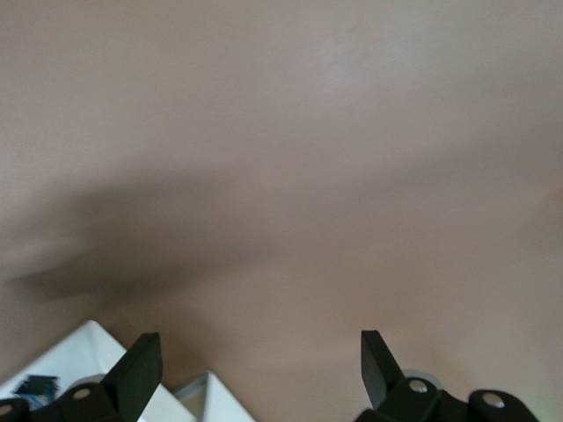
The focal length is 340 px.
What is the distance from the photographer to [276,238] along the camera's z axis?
0.45m

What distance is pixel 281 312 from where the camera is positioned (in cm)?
47.6

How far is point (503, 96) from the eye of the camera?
440mm

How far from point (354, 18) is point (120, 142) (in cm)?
31.0

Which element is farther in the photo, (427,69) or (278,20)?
(427,69)

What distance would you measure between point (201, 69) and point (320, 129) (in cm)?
15.6

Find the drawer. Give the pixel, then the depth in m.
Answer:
(79,360), 0.434 m

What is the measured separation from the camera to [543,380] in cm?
56.9

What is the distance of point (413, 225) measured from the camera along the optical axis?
18.48 inches

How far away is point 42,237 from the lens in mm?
410

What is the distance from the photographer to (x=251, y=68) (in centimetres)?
39.5

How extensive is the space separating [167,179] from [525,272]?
0.53 metres

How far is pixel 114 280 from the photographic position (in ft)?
1.43

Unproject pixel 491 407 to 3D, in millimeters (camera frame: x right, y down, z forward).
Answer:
(56, 53, 91)

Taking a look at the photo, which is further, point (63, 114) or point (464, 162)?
point (464, 162)

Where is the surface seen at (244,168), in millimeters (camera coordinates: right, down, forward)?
(-49, -55, 422)

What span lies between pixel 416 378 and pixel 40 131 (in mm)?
446
